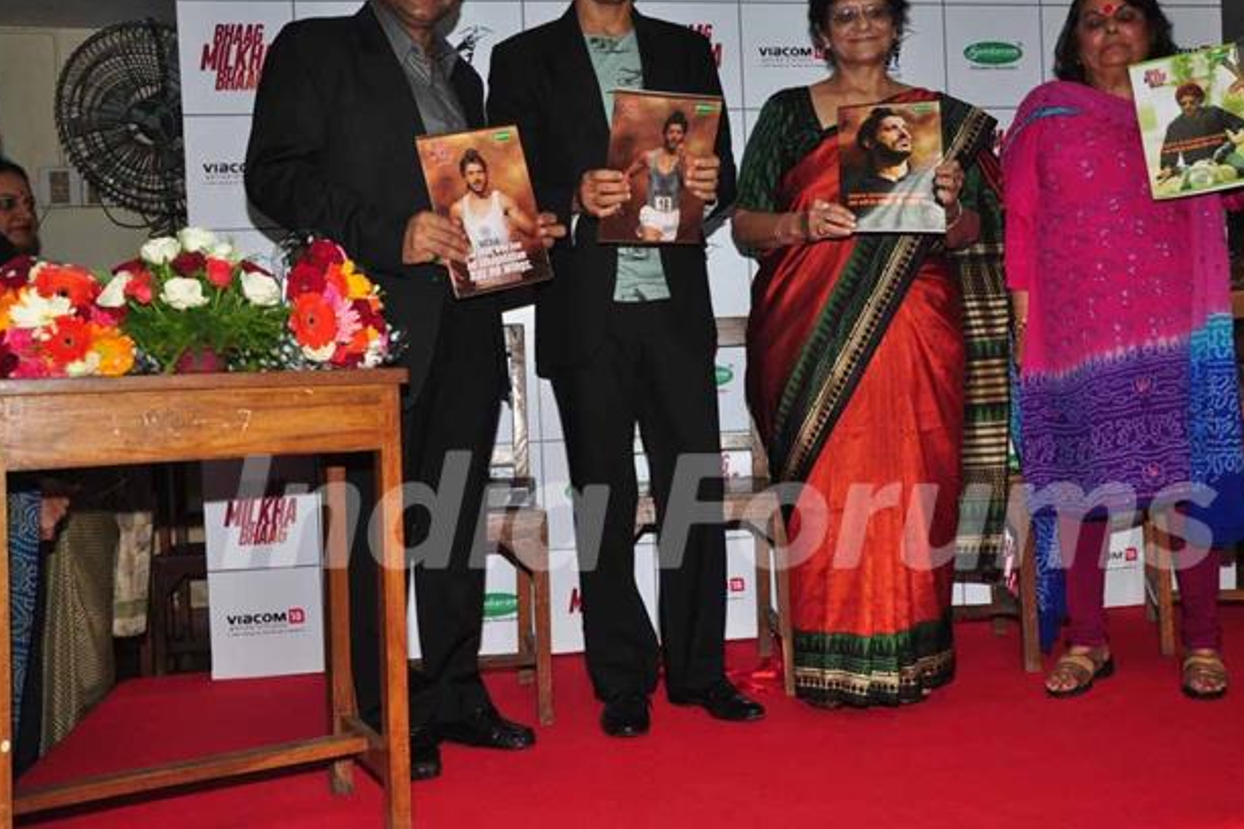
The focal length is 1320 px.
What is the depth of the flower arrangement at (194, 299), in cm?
214.8
